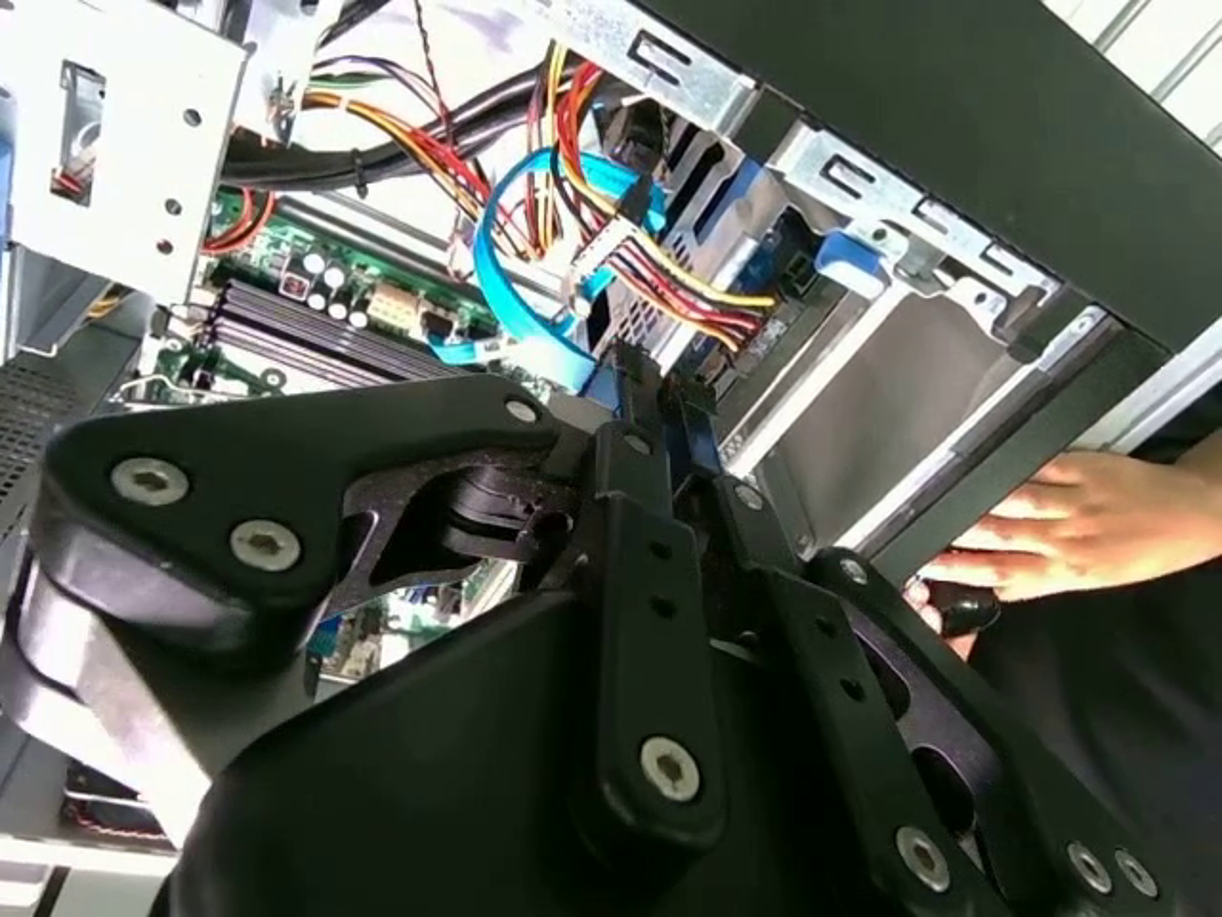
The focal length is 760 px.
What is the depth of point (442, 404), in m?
0.10
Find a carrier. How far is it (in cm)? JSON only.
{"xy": [841, 251], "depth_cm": 18.0}
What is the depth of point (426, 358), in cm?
35.0
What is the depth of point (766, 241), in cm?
19.3
